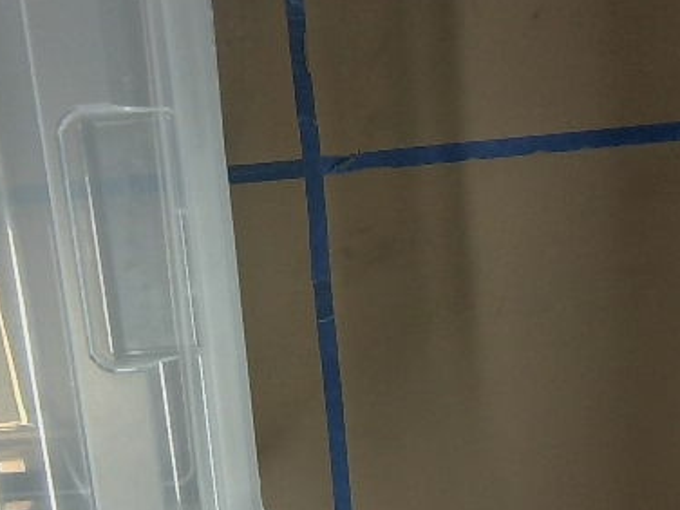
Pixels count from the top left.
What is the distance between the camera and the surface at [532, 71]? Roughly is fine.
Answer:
45 centimetres.
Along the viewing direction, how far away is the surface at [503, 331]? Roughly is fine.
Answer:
47 centimetres.
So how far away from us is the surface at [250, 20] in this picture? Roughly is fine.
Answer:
44 centimetres.
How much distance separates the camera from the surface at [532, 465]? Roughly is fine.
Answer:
48 centimetres.
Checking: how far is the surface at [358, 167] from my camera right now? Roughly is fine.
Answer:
46 centimetres.
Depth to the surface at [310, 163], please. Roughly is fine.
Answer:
45 centimetres.
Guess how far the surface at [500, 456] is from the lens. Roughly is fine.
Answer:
48 centimetres.
